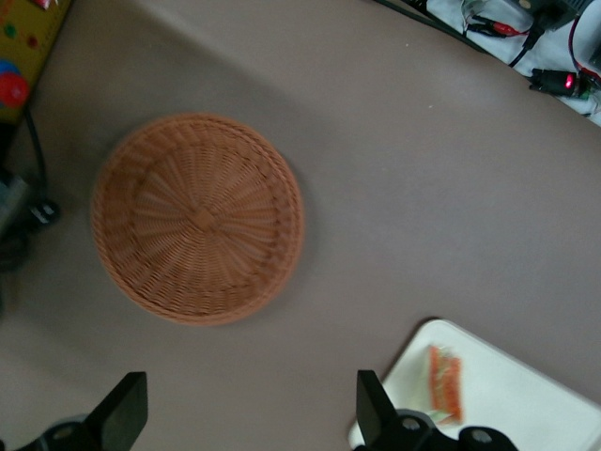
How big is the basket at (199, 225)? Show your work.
Real span: about 29.0 cm
Edges: (198, 114), (198, 324)
Apparent span = 324 - 114 = 210 px
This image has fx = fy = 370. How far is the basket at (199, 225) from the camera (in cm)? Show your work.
Depth = focal length * real span / apparent span = 370 * 29.0 / 210 = 51.1 cm
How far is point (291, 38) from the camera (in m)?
0.514
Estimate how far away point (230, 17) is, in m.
0.510
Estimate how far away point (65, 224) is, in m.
0.548
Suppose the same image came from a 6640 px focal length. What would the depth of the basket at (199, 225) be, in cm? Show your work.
Depth = focal length * real span / apparent span = 6640 * 29.0 / 210 = 917.0 cm
